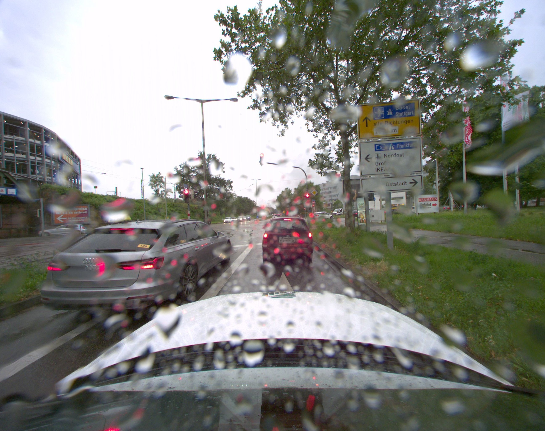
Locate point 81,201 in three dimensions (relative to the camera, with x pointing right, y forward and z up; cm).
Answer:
(-2884, 3012, 183)

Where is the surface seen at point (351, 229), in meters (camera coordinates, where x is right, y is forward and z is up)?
(3.83, 10.43, -0.78)

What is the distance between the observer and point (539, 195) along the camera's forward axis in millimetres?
8139

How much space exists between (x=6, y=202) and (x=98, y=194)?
34.6 ft

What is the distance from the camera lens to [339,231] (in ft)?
36.3

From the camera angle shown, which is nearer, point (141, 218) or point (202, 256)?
point (202, 256)

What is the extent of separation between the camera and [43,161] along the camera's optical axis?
5704cm

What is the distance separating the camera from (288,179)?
1686cm

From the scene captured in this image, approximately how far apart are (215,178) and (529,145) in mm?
65248

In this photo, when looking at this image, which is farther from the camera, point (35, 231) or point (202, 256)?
point (35, 231)

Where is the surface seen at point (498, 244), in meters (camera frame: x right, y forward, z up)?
(8.14, 7.48, -1.11)

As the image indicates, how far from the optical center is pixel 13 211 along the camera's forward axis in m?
26.5

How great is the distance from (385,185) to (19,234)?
42356 mm

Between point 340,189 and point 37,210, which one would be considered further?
point 37,210

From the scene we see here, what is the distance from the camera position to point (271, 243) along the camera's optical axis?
6.20m

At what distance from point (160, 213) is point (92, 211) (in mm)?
14166

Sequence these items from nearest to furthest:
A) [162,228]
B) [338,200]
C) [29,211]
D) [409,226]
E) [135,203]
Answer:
1. [162,228]
2. [338,200]
3. [409,226]
4. [29,211]
5. [135,203]

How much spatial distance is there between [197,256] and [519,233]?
13514mm

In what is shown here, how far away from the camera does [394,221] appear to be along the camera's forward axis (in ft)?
66.8

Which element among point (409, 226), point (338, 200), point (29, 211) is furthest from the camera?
point (29, 211)

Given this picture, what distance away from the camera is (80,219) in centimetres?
2985

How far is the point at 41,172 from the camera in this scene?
66.9 metres

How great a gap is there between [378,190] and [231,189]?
204 feet
